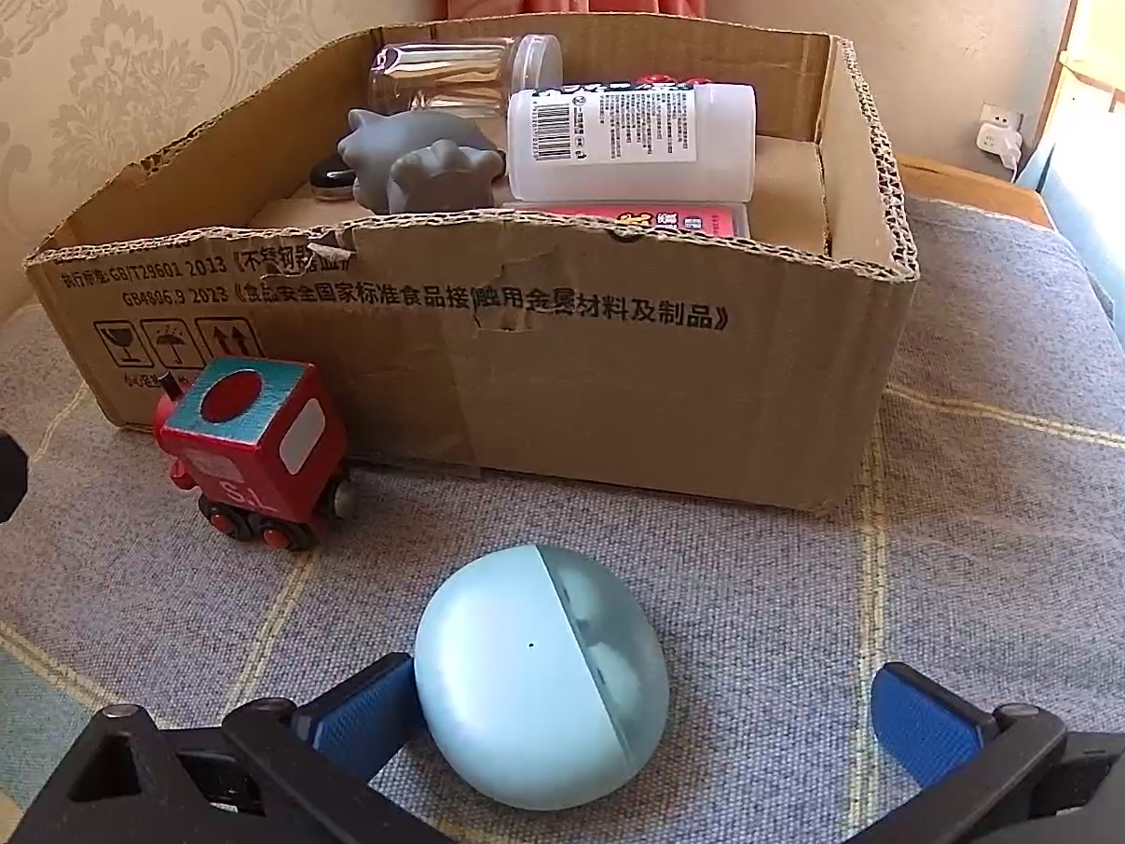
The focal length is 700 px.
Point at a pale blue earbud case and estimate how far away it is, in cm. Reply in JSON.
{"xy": [539, 678], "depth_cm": 12.9}
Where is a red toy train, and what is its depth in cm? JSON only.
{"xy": [250, 452], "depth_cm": 13.4}
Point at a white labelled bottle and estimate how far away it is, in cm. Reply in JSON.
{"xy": [632, 140], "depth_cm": 20.3}
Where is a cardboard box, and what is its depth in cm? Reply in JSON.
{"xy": [581, 350], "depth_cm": 14.3}
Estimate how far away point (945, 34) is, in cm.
98.4
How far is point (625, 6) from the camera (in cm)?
76.5
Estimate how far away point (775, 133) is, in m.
0.315
